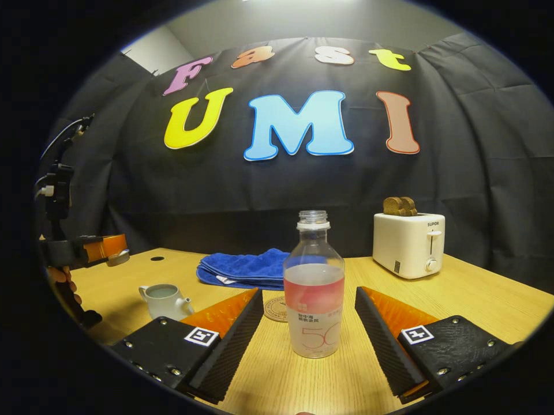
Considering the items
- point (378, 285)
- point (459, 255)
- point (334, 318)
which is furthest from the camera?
point (459, 255)

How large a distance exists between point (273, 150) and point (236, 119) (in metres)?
0.22

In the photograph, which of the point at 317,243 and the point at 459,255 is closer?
the point at 317,243

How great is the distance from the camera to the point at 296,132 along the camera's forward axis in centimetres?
55.7

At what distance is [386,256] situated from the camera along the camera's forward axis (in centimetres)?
40.1

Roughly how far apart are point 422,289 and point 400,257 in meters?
0.11

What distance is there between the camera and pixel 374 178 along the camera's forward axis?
0.52 meters

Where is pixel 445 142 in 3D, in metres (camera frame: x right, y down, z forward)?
(0.631, -0.304, 0.441)

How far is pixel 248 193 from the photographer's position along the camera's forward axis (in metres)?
0.60

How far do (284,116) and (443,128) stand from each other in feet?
2.10

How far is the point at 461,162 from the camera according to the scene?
16.73 inches

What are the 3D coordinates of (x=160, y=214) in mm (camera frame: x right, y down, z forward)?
(-504, 30, 670)

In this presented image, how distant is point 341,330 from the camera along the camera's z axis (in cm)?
19.5

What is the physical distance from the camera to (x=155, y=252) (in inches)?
25.43

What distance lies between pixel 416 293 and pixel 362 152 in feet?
1.58

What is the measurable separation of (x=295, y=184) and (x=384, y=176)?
289mm

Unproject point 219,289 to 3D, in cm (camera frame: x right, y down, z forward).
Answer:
(-13.7, 20.4, 36.6)

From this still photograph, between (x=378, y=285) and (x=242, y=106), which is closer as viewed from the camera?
(x=378, y=285)

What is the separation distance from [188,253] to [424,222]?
77.4cm

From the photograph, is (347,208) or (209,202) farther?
(209,202)

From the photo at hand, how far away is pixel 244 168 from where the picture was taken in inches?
23.52

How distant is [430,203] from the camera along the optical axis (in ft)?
1.56

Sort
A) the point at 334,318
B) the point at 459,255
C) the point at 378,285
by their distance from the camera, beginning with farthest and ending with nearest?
the point at 459,255, the point at 378,285, the point at 334,318
